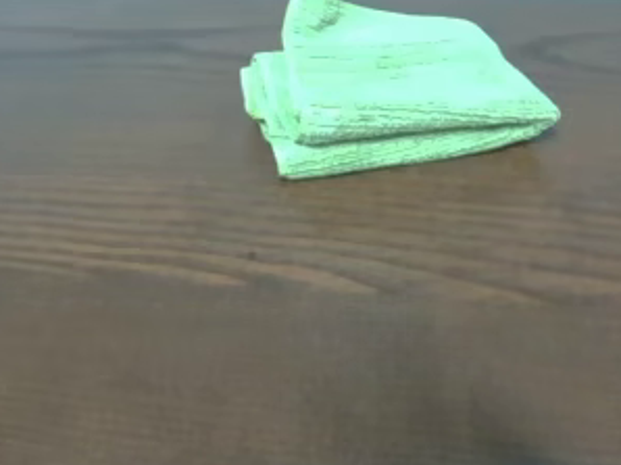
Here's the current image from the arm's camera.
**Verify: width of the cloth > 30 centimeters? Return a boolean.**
false

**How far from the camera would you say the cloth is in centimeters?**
approximately 37.5 centimeters

